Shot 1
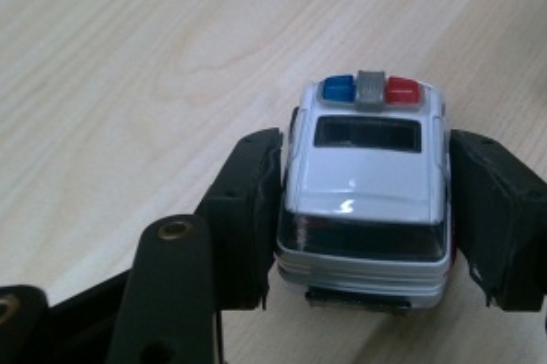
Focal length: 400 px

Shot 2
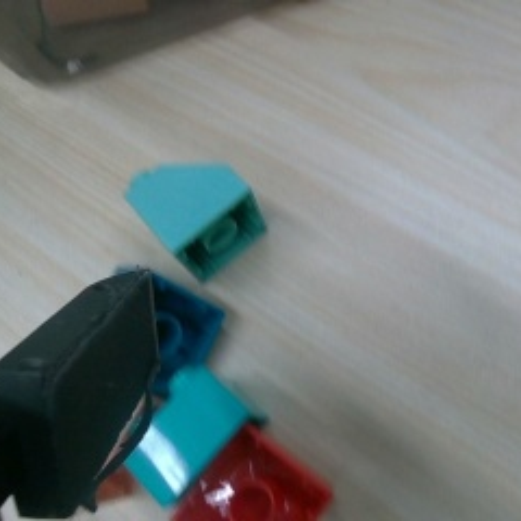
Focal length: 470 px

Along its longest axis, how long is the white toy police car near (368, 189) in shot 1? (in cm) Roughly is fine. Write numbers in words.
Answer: Five centimetres
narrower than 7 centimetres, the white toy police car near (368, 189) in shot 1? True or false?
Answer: True
